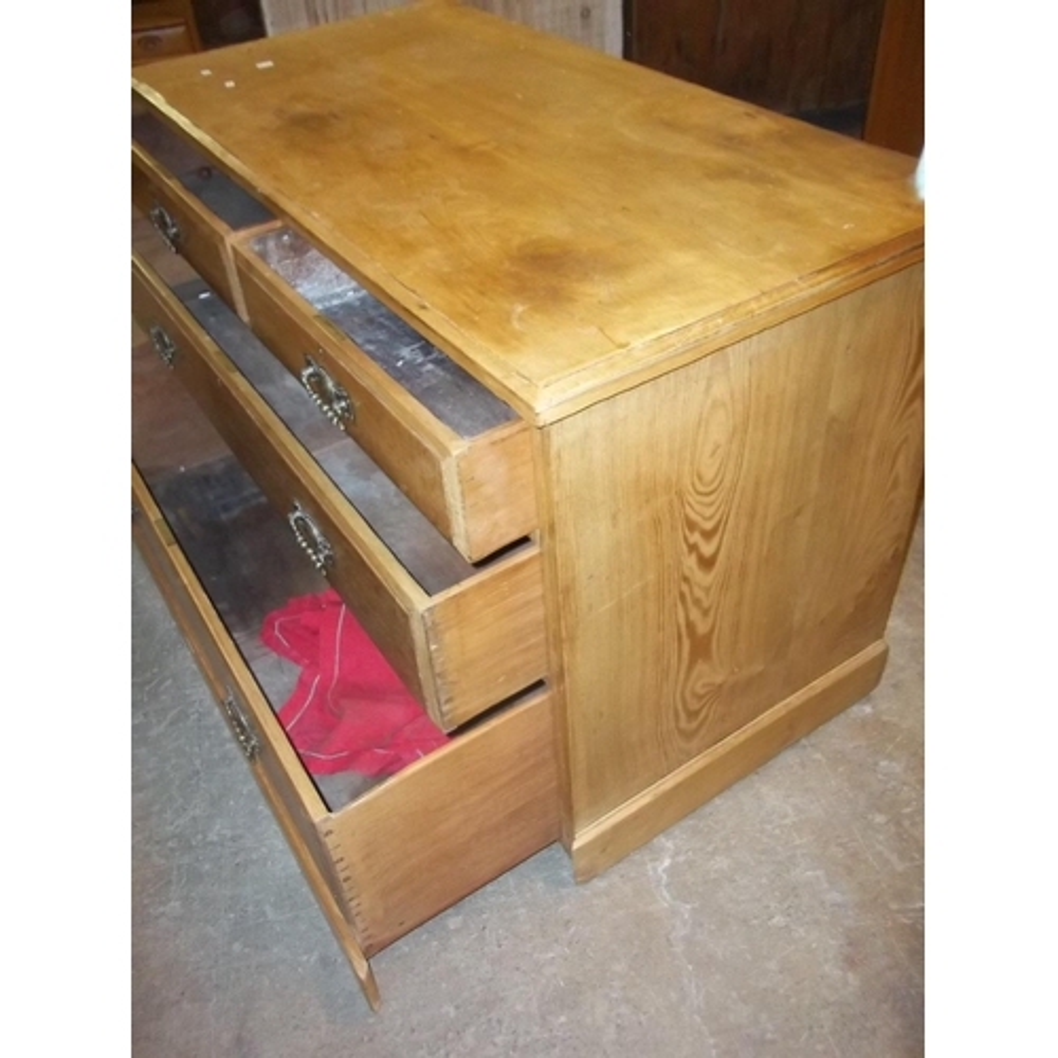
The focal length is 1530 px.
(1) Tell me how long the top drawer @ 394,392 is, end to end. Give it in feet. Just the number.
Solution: 1.5
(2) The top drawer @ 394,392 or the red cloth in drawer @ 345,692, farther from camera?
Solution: red cloth in drawer
